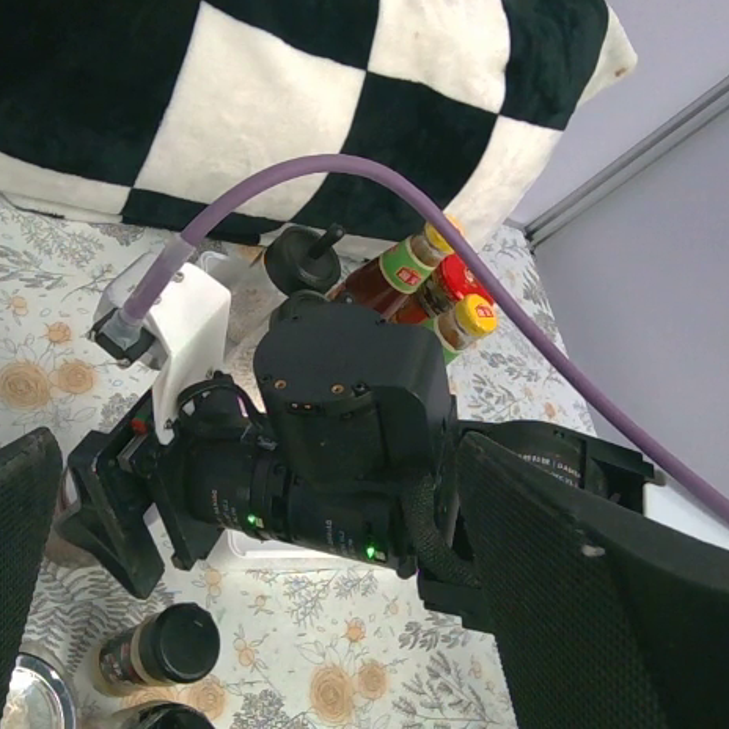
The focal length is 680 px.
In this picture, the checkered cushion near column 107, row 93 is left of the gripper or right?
Left.
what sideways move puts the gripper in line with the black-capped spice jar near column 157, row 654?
0.057 m left.
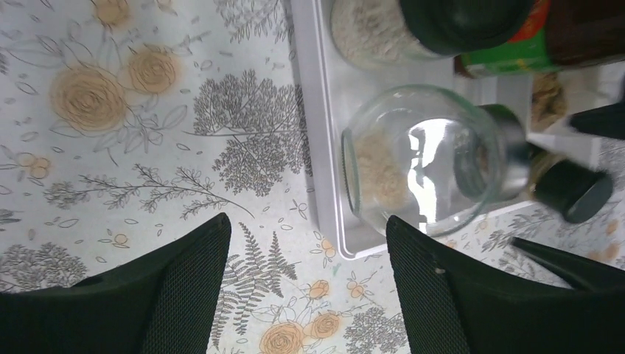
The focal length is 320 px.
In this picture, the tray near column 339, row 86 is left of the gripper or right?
Right.
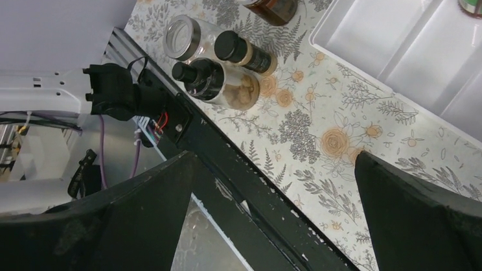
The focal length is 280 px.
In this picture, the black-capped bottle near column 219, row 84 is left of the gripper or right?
Left.
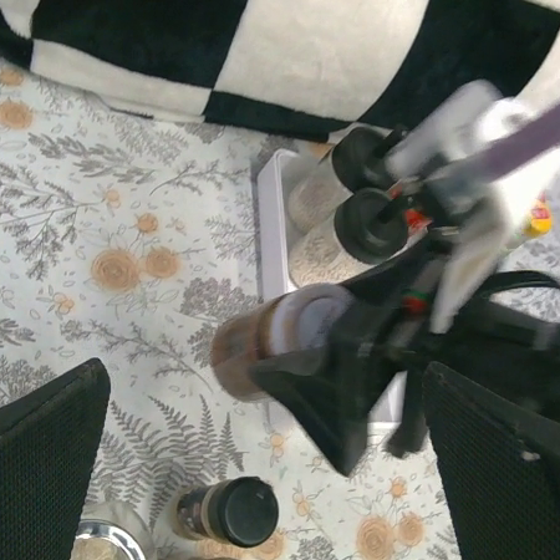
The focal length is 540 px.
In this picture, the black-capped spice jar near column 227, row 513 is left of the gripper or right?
Left.
